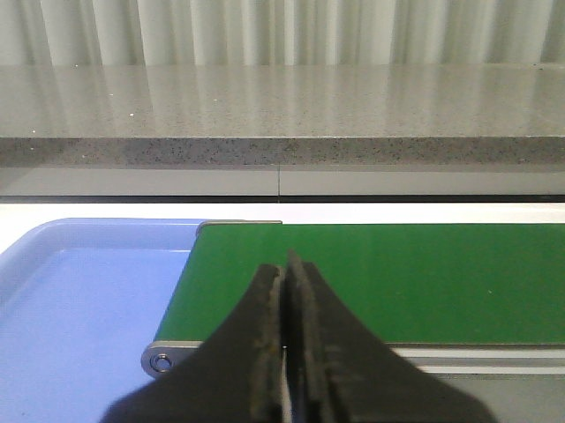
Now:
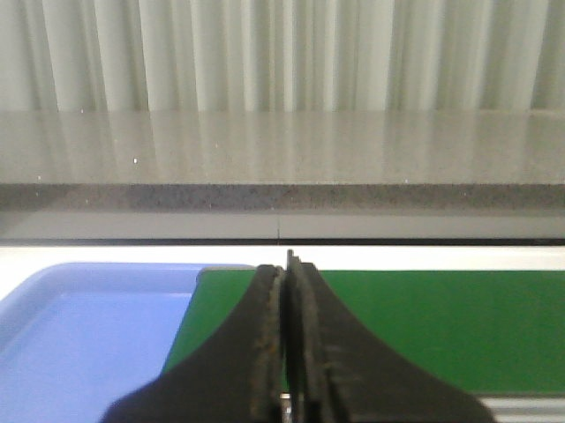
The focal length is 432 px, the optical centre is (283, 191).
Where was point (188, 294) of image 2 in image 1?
[187, 251]
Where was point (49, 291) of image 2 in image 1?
[48, 246]
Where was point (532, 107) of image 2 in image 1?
[541, 61]
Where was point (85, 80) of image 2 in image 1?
[78, 33]
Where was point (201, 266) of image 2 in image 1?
[200, 221]
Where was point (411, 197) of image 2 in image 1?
[415, 152]
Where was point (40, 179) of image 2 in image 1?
[34, 134]
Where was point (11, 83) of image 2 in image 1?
[2, 36]
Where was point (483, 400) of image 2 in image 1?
[483, 350]
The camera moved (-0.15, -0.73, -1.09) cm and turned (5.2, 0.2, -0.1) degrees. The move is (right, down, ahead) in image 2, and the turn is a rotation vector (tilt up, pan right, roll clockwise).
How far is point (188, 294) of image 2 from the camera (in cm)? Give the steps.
Match in image 1: (187, 251)
Lens distortion: small
With the camera's turn undone = (187, 251) rotated by (-5.2, -0.2, 0.1) degrees = (184, 291)
Shift in x = 184 - 188 = -4 px, too small to triangulate
Estimated depth ≈ 48.4 cm
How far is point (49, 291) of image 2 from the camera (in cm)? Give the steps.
Match in image 1: (48, 246)
Lens distortion: small
With the camera's turn undone = (48, 246) rotated by (-5.2, -0.2, 0.1) degrees = (42, 286)
Shift in x = 42 - 49 = -7 px, too small to triangulate
Estimated depth ≈ 47.8 cm
